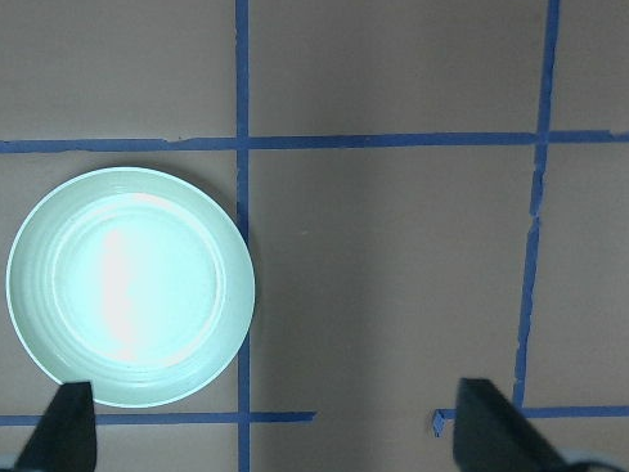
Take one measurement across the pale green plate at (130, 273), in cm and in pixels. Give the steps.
Physical size ~ 19.7 cm
Edges: (18, 231), (243, 340)
Apparent size = sqrt((243 - 18)**2 + (340 - 231)**2) = 250 px
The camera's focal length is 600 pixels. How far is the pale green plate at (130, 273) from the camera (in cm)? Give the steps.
Depth = focal length * physical size / apparent size = 600 * 19.7 / 250 = 47.3 cm
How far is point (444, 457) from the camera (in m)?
0.533
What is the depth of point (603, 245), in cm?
49.4
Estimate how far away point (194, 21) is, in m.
0.455
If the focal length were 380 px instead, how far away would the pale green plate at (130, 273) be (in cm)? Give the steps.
Depth = focal length * physical size / apparent size = 380 * 19.7 / 250 = 29.9 cm
